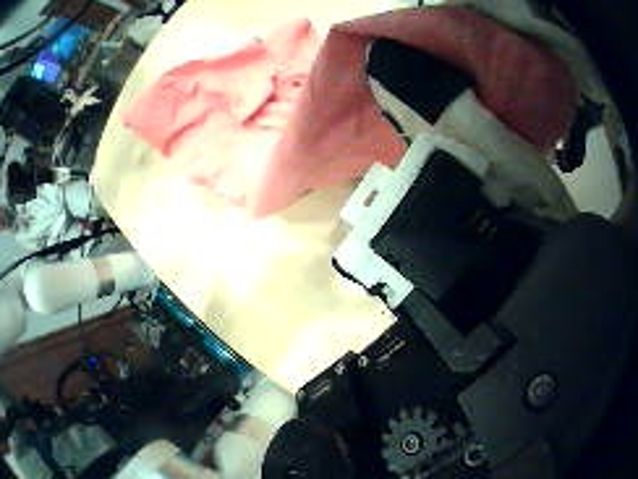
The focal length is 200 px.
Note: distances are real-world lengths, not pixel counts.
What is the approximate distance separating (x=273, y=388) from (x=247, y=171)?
0.40 metres

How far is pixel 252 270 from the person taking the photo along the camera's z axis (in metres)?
0.30

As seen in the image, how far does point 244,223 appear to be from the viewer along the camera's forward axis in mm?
296

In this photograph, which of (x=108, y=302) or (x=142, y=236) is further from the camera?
(x=108, y=302)

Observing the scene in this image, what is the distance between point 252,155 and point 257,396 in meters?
0.43

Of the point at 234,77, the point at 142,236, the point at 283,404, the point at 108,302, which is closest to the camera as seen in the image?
the point at 234,77

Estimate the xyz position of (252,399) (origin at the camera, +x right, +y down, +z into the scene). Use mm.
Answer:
(-112, 303, 291)

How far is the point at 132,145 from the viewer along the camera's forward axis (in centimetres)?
32.5

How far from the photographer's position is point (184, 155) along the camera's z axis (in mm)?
268

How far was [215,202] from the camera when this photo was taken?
11.84 inches

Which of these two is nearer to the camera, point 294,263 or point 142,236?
point 294,263

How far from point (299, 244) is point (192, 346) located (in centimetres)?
40.5

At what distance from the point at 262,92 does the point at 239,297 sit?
1.079 feet

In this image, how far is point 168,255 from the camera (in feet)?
1.08

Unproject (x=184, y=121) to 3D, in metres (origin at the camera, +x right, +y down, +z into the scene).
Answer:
(-0.218, -0.204, 0.252)

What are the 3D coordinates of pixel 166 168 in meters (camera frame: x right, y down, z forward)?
(-0.304, -0.149, 0.312)

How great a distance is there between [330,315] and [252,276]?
13.8 cm

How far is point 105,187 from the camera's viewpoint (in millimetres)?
355

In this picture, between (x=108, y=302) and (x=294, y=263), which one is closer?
(x=294, y=263)

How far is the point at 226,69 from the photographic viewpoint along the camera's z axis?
23.8 centimetres

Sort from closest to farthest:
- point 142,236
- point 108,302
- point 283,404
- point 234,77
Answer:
point 234,77 → point 283,404 → point 142,236 → point 108,302

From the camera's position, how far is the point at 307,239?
0.930 feet

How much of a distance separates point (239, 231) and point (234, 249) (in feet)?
0.11
